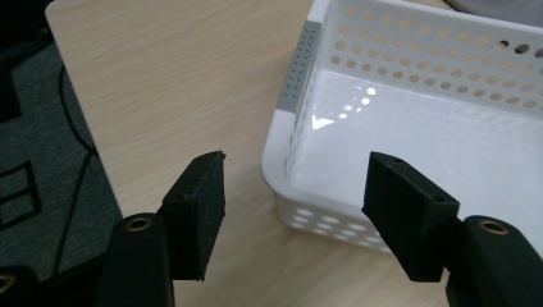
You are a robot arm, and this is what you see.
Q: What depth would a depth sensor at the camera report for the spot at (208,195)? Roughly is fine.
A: 0.08 metres
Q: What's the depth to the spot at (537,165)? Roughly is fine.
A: 0.22 metres
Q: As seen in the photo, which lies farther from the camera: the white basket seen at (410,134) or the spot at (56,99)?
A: the spot at (56,99)
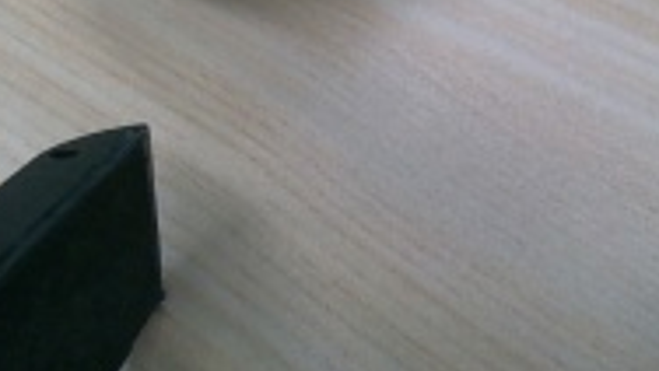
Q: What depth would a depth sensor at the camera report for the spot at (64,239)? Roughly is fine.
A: 0.07 metres
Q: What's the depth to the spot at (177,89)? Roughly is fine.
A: 0.12 metres
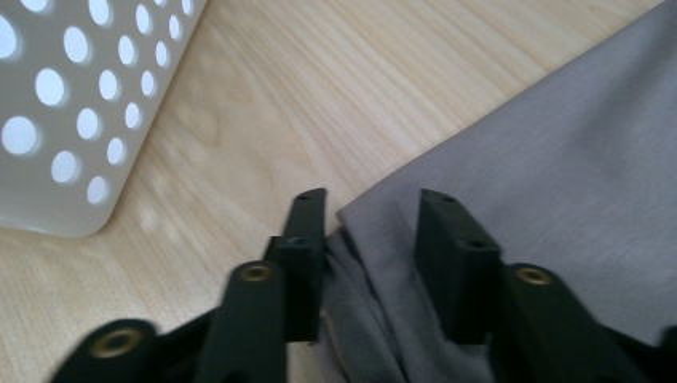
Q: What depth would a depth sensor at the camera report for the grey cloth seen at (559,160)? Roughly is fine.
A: 0.11 metres
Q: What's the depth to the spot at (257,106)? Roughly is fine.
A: 0.14 metres
